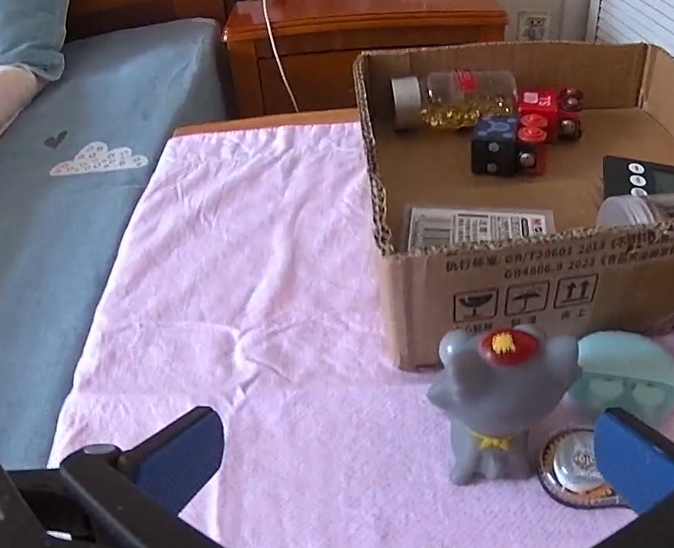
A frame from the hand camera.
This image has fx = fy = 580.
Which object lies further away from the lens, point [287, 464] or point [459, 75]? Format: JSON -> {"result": "point [459, 75]"}
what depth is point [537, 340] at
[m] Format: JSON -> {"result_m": 0.201}
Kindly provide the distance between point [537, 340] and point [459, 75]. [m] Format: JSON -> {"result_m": 0.257}
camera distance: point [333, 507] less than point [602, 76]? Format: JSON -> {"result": true}
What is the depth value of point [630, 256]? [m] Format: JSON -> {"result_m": 0.234}
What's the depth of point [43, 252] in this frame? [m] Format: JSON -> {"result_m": 0.518}
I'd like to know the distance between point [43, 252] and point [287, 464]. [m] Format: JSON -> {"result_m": 0.393}
